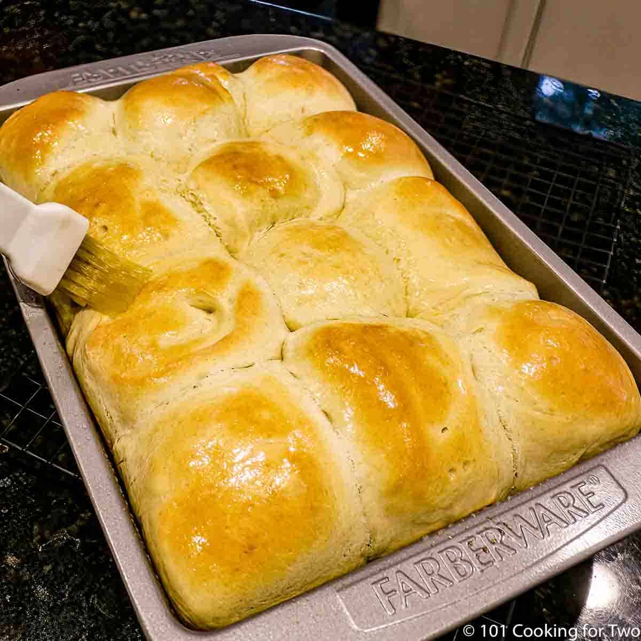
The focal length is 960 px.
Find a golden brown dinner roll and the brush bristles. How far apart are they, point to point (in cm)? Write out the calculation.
Golden brown dinner roll: at (243, 494), depth ~ 41.1 cm
Brush bristles: at (102, 279), depth ~ 47.7 cm
Offset in the image plane ~ 12.1 cm
Depth offset = 47.7 - 41.1 = 6.6 cm
Distance = sqrt(offset in the image plane**2 + depth offset**2) = sqrt(12.1**2 + 6.6**2) = 13.8 cm
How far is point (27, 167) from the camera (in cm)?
55.7
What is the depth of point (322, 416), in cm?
43.8
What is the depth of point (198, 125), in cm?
58.1
